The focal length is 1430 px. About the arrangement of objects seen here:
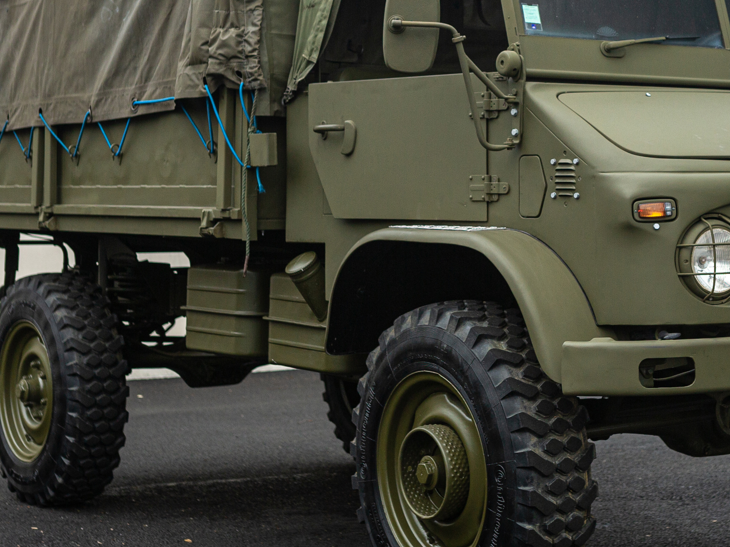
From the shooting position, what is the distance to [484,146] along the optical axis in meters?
4.87

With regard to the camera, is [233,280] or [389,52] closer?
[389,52]

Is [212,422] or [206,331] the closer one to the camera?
[206,331]

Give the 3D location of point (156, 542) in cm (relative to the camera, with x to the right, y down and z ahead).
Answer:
(-93, 121, 662)

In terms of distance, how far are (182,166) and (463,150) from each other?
1.99 m

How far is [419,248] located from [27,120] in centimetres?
342

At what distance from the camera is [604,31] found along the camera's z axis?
5090 millimetres

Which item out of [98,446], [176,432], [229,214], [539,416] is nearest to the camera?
[539,416]

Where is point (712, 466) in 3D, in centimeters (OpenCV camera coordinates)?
(201, 111, 820)

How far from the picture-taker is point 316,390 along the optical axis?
12.3m

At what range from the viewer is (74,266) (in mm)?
8389

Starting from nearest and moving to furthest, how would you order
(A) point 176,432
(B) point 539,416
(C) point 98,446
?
(B) point 539,416
(C) point 98,446
(A) point 176,432

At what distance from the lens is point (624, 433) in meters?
6.26

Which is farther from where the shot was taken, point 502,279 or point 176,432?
point 176,432

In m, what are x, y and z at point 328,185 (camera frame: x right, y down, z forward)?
(-0.14, -0.35, 5.71)

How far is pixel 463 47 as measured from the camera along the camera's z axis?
512 centimetres

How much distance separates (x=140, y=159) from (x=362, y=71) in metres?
1.39

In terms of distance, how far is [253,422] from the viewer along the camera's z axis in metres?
10.5

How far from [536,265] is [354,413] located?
116 centimetres

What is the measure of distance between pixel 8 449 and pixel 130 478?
0.83 m

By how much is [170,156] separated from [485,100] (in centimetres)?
228

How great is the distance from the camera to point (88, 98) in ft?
24.0

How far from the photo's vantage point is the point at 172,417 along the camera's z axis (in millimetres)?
10940
